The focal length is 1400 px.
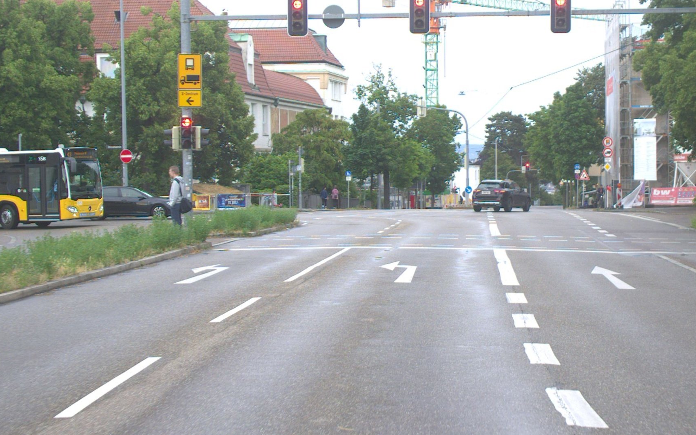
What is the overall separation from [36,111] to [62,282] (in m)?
61.1

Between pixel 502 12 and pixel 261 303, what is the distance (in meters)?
20.1

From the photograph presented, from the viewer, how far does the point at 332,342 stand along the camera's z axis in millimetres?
13159

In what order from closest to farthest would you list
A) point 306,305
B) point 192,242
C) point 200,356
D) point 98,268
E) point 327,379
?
1. point 327,379
2. point 200,356
3. point 306,305
4. point 98,268
5. point 192,242

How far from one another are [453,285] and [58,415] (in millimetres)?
11583

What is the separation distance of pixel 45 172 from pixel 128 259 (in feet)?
95.2

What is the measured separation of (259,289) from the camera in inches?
748

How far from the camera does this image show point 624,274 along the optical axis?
900 inches

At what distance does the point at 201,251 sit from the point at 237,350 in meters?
17.4

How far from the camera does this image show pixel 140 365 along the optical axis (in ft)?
37.1

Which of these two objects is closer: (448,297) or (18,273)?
(448,297)

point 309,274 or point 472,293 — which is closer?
point 472,293

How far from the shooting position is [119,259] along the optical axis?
2381 centimetres

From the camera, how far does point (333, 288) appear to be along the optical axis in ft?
62.7

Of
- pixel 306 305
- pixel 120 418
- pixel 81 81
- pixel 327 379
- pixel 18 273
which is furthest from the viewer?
pixel 81 81

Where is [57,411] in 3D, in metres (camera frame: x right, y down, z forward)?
(-1.90, 1.26, 9.18)

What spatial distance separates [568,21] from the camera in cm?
3476

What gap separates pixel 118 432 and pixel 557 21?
27.6m

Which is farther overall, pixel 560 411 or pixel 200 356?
pixel 200 356

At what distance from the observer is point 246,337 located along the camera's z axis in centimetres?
1332

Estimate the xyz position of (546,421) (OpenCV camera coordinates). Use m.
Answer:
(1.28, 1.30, 8.97)

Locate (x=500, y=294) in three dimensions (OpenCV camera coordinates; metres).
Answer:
(2.03, 1.01, 18.59)

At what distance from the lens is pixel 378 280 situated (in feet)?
67.9
